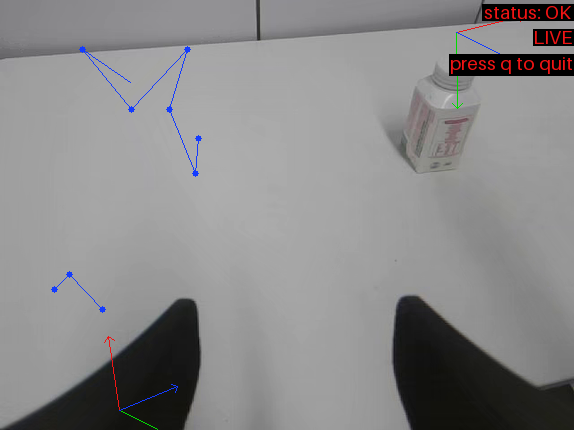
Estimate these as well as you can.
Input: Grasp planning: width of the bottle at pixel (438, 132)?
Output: 0.062m
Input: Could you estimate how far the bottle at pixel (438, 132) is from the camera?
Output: 0.435m
